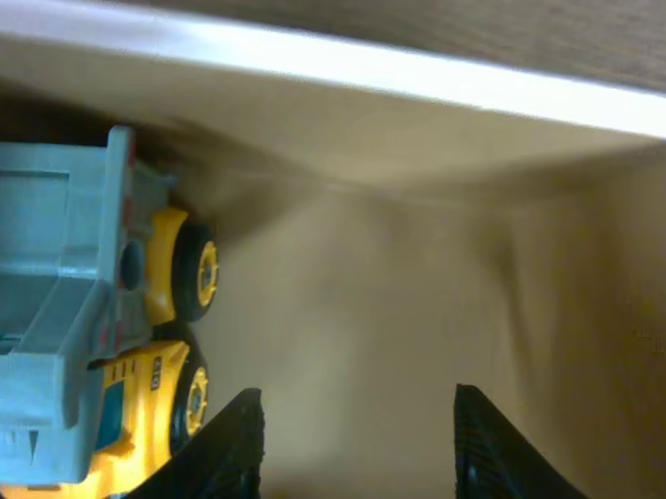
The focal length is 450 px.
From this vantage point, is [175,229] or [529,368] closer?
[175,229]

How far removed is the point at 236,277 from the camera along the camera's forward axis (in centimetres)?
17.3

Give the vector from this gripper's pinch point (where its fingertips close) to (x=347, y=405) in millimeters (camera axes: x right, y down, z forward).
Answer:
(3, 25, 77)

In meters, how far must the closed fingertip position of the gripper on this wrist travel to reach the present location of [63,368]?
0.059

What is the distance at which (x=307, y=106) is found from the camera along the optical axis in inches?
3.73

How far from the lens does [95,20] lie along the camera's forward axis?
0.078 meters

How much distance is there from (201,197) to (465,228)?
0.339 ft

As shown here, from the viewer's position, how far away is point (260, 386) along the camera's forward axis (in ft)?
0.562

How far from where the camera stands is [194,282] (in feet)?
0.472

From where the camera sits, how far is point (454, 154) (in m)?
0.115

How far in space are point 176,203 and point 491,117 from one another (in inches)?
4.90

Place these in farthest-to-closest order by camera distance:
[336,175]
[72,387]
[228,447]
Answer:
[336,175] → [72,387] → [228,447]

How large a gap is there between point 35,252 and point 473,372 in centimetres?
15.0

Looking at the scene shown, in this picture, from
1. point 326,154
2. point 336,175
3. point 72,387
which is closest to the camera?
point 72,387

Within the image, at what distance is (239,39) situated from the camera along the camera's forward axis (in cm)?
7.9

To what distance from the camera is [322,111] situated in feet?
0.320

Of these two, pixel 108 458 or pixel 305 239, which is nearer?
pixel 108 458

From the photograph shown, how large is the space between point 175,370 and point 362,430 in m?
0.076

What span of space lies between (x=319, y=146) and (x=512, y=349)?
0.368 feet

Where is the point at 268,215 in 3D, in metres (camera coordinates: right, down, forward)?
(-0.025, -0.013, 0.175)

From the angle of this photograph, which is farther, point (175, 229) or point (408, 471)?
point (408, 471)

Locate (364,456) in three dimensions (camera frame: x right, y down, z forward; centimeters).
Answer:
(1.2, 7.9, 17.1)

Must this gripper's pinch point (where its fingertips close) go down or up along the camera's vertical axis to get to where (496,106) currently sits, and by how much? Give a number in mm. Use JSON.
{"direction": "up", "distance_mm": 61}

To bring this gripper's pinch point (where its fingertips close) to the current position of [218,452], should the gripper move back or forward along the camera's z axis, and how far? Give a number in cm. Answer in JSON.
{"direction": "back", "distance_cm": 2.7}

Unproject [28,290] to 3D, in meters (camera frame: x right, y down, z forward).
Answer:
(-0.070, 0.009, 0.104)

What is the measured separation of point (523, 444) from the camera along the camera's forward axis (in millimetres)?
68

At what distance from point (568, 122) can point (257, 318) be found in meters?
0.125
